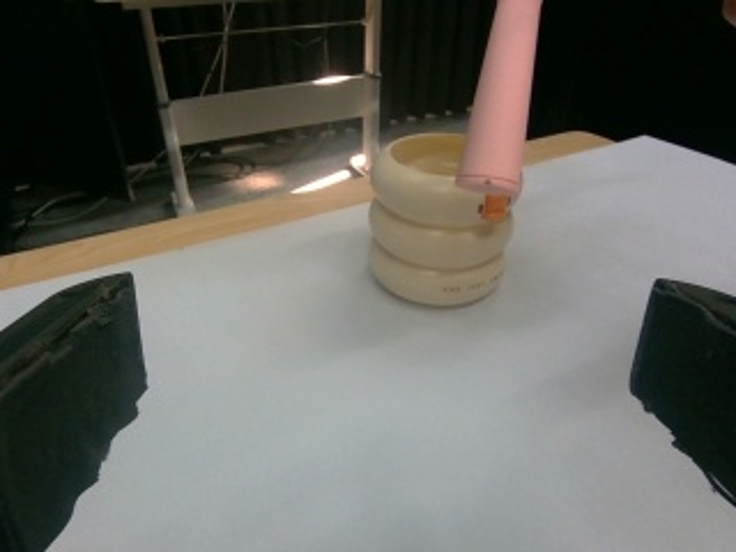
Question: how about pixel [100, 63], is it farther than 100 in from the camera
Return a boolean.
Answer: false

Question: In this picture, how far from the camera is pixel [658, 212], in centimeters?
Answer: The estimated depth of pixel [658, 212] from the camera is 48.5 cm.

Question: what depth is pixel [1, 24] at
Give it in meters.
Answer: Measured from the camera, pixel [1, 24] is 1.424 m away.

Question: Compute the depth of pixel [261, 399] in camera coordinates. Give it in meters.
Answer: The depth of pixel [261, 399] is 0.285 m.

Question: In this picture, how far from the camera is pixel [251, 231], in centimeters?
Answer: Pixel [251, 231] lies at roughly 44.6 cm from the camera.

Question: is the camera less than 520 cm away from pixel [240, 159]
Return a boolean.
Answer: true

